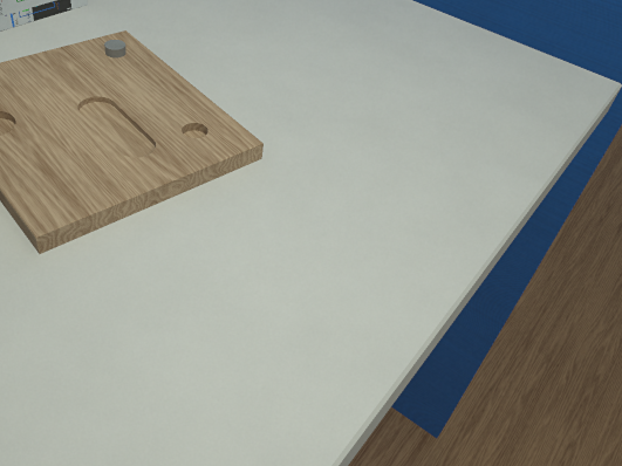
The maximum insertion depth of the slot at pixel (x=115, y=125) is 0.4 centimetres.
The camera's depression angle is 44 degrees.
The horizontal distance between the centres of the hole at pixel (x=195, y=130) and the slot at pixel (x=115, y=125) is 4.9 centimetres.
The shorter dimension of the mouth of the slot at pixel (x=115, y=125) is 2.4 centimetres.
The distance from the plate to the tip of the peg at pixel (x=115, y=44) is 0.6 centimetres.
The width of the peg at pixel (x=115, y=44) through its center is 1.5 centimetres.
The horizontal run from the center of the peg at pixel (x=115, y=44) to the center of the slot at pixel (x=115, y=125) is 8.9 centimetres.
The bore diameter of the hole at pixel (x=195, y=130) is 1.6 centimetres.
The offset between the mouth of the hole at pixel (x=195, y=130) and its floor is 0.6 centimetres.
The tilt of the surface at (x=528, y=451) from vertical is 90 degrees.
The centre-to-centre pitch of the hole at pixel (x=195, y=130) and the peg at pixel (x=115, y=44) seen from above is 10.8 centimetres.
